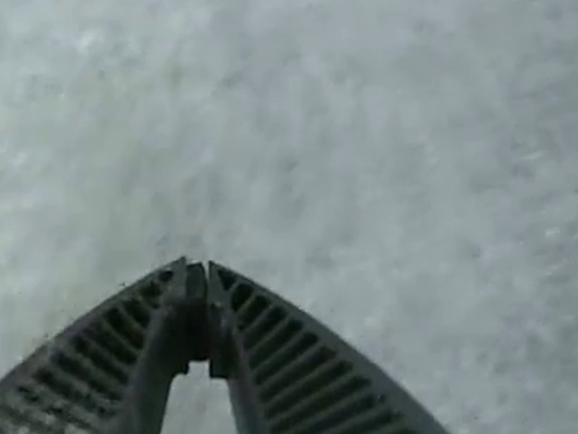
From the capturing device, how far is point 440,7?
1.155 feet

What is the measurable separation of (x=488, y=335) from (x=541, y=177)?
2.92 inches

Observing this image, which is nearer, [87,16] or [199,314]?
[199,314]

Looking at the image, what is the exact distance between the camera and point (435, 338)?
12.94 inches

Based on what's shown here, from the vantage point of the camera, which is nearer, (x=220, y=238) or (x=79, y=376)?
(x=79, y=376)

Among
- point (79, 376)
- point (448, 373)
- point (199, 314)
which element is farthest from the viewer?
point (448, 373)

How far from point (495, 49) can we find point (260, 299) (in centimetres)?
26.3

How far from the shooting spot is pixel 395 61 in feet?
1.153

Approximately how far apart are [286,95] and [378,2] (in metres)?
0.065

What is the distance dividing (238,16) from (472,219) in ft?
0.503

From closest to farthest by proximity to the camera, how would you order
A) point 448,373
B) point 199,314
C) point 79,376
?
point 79,376 → point 199,314 → point 448,373

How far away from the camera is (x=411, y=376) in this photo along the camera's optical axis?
328mm

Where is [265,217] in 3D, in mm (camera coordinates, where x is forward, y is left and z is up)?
(350, 11, 0)

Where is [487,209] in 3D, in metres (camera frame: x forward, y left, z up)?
(0.336, -0.089, 0.004)

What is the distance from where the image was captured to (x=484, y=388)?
323 mm

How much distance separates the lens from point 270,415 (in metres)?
0.098

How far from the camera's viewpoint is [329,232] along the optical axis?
0.344m

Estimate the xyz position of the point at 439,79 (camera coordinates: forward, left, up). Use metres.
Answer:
(0.347, -0.071, 0.065)

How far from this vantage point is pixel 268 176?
1.159 ft

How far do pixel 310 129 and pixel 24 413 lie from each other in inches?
10.77

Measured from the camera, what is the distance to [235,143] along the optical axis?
359mm

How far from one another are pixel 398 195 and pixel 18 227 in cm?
19.3

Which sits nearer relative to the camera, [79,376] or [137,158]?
[79,376]
